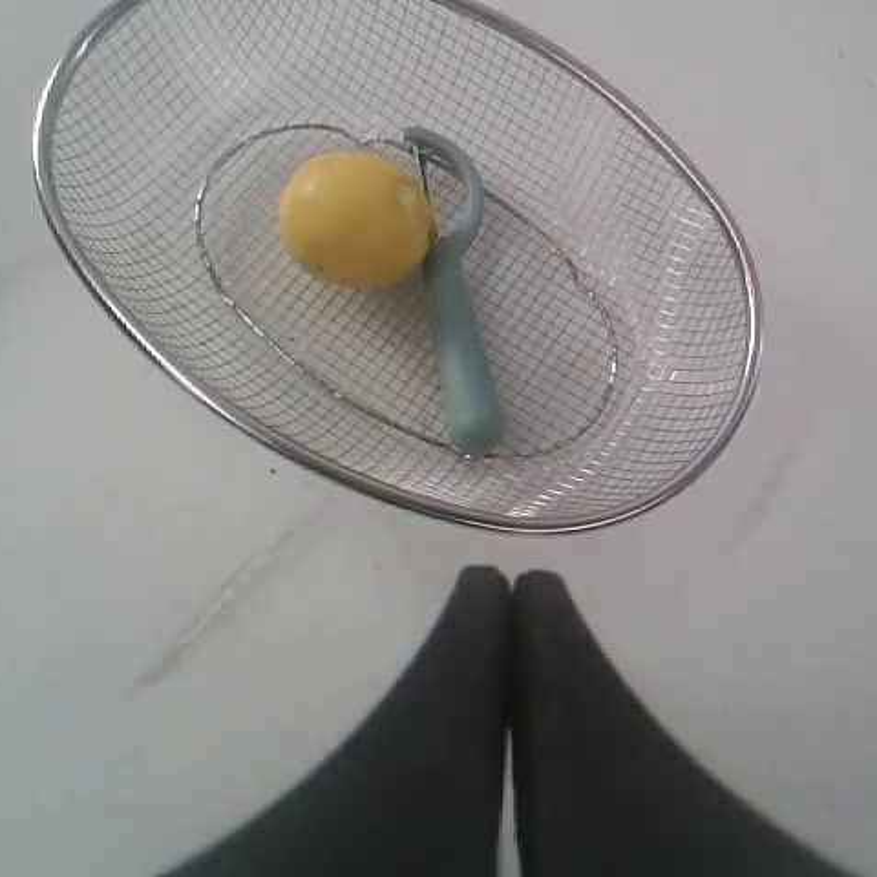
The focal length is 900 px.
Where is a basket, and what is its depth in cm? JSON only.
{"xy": [733, 274], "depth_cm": 37.9}
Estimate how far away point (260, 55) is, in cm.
44.6
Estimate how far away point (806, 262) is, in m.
0.452
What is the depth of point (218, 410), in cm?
29.3
